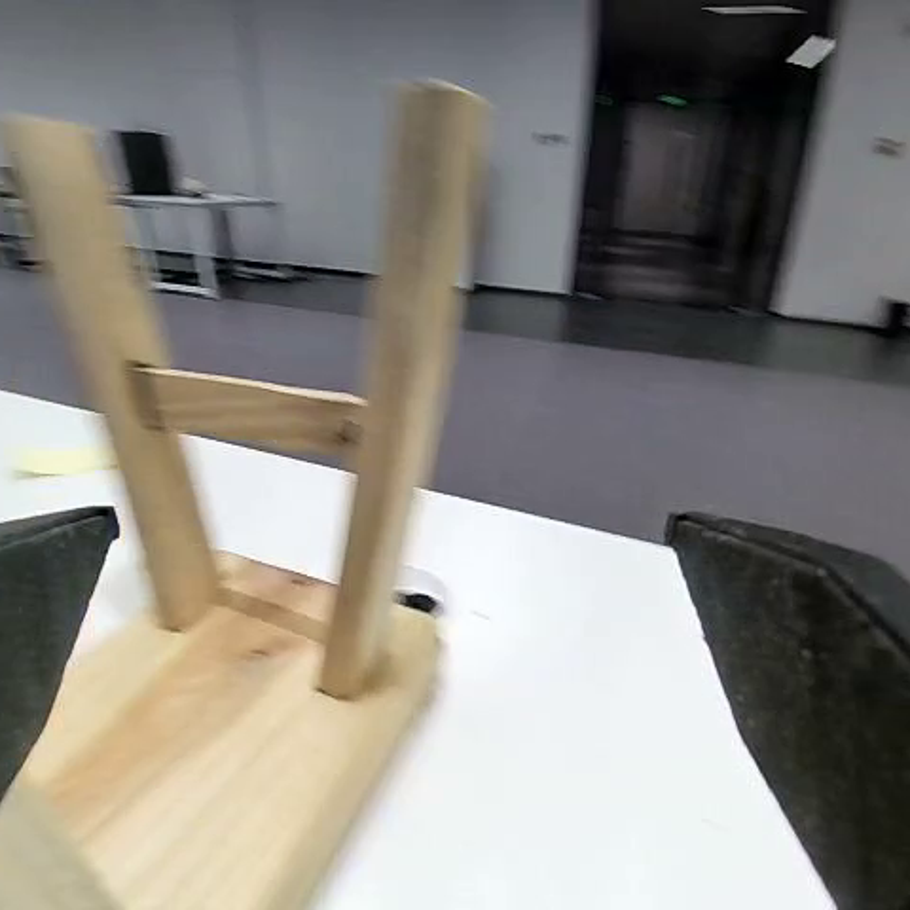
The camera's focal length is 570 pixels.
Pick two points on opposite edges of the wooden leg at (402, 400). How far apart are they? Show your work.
True span ~ 22.3 cm
Endpoints: (364, 686), (446, 83)
Span in pixels = sqrt((446 - 364)**2 + (686 - 83)**2) = 609 px
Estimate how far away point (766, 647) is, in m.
0.072
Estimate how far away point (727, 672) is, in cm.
8.2
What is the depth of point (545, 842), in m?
0.216
